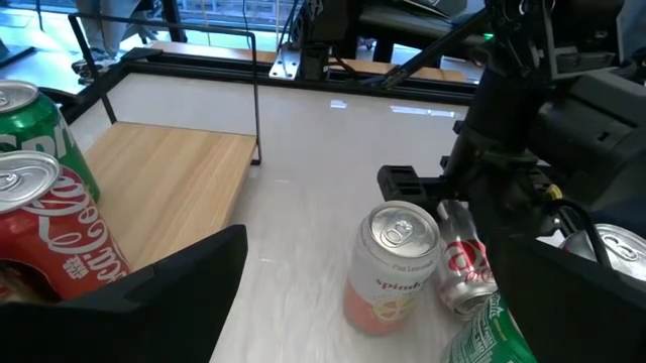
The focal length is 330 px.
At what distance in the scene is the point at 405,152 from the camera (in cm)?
51.6

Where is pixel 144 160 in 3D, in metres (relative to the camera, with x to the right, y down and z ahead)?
(-0.212, -0.028, 0.380)

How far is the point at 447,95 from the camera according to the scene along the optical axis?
2.105 ft

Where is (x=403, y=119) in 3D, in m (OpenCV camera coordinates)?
(0.139, -0.117, 0.586)

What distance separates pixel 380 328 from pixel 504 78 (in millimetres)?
233

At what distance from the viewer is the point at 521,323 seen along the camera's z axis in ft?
0.288

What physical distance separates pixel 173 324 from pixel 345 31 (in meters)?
0.584

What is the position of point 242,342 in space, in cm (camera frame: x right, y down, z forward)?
(-7.3, 14.0, 28.7)

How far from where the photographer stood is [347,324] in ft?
1.007

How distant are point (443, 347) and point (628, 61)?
0.862 ft

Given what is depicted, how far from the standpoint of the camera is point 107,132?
41.3 cm

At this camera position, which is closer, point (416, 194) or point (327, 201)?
point (416, 194)

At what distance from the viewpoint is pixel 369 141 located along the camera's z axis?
1.732ft

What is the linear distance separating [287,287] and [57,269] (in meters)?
0.189

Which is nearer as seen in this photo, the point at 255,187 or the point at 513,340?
the point at 513,340

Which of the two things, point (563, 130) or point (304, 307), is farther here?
point (304, 307)

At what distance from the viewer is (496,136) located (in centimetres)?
27.4

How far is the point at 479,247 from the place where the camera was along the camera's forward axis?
1.025ft

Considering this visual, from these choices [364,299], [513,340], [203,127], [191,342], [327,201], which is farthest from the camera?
[203,127]

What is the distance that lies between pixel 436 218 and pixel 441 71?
0.526m

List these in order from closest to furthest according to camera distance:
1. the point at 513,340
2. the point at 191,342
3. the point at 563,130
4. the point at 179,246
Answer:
1. the point at 191,342
2. the point at 513,340
3. the point at 563,130
4. the point at 179,246

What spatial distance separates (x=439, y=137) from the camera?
557mm
